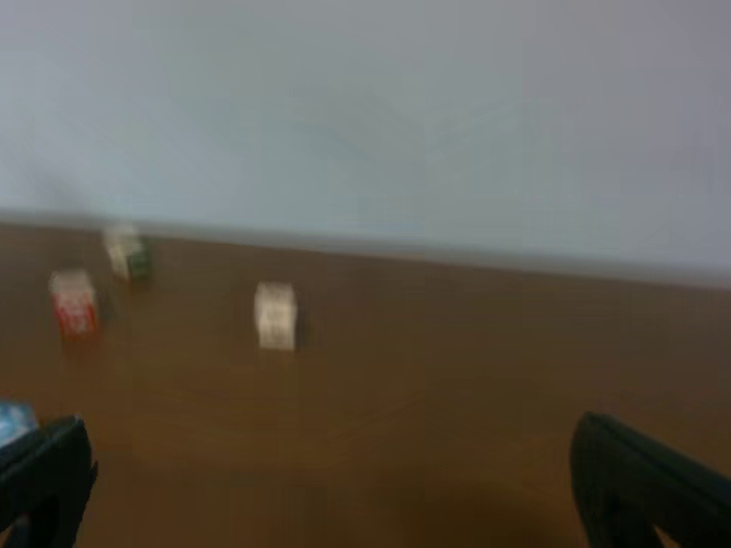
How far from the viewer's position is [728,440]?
15.39 inches

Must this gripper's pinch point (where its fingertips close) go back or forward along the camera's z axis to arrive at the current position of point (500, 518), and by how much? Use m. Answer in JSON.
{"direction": "forward", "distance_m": 0.211}

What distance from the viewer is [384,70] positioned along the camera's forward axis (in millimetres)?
547

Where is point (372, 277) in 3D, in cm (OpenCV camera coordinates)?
(0.7, 0.4, 57.4)

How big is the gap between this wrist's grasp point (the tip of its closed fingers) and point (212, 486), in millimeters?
243

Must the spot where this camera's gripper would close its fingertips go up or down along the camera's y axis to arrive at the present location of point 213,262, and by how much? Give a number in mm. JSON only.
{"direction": "up", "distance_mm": 48}

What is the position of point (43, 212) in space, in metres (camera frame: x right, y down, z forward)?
(-0.436, -0.084, 0.630)

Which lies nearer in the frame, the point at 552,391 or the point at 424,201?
the point at 552,391

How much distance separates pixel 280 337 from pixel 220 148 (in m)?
0.281

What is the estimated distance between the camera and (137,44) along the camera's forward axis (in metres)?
0.538

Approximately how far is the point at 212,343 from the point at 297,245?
23.3cm

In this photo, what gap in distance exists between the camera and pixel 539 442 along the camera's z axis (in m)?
0.367

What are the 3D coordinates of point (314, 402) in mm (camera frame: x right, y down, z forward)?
(-40, 99, 378)

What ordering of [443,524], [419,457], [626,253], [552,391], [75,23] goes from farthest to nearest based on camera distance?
[626,253] > [75,23] > [552,391] > [419,457] > [443,524]

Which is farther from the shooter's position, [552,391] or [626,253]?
[626,253]

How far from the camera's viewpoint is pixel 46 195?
0.619 m

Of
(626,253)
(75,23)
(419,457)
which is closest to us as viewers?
(419,457)

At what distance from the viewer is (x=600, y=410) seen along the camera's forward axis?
0.407 metres

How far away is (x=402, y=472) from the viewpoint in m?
0.328

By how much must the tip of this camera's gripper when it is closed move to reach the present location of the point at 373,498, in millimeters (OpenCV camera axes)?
(13, 104, 212)

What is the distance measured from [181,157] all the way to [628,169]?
20.73 inches

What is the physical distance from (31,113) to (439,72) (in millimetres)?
495

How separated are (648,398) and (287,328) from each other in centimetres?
30.4

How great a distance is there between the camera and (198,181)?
60.4 cm

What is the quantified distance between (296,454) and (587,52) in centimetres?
49.9

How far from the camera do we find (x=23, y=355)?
38.5 centimetres

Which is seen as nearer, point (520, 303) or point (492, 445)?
point (492, 445)
